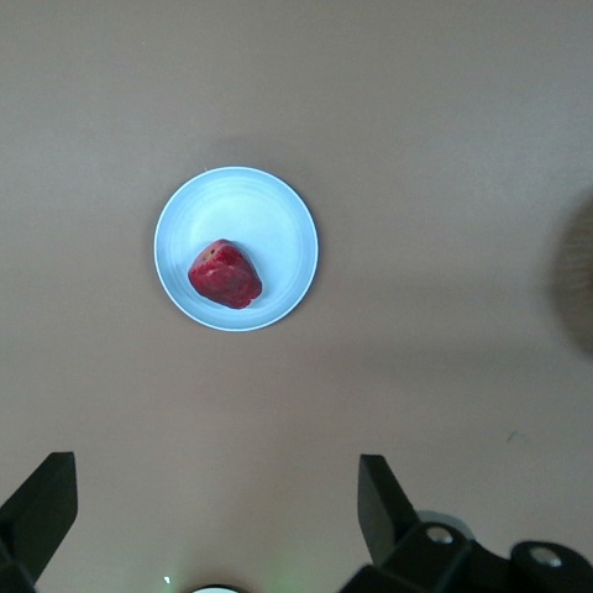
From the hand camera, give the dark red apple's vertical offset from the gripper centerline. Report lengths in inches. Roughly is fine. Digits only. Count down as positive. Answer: -2
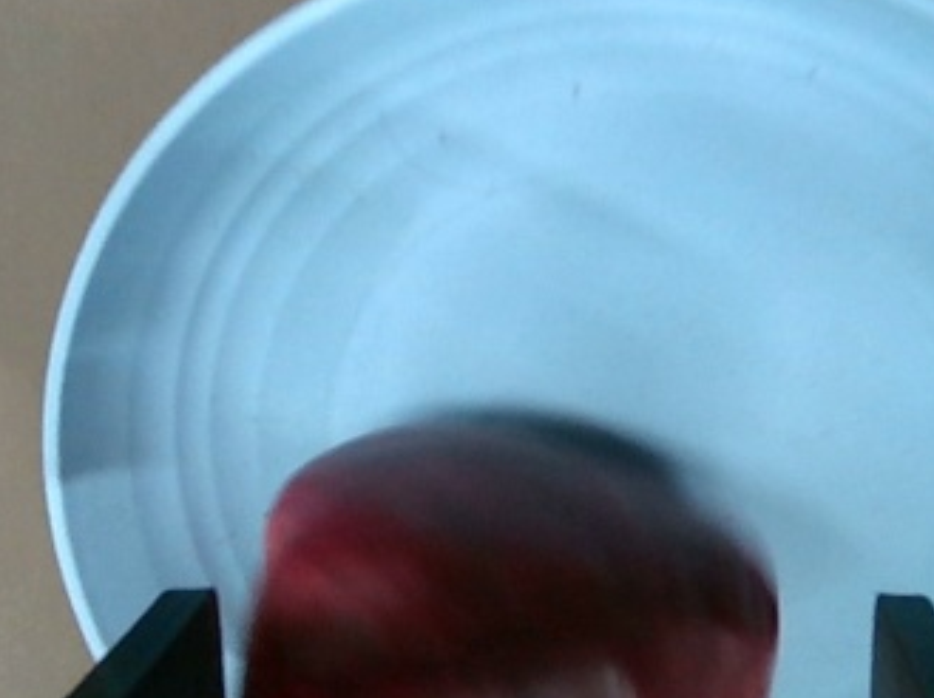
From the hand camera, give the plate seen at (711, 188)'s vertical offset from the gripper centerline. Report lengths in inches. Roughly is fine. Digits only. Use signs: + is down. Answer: -3
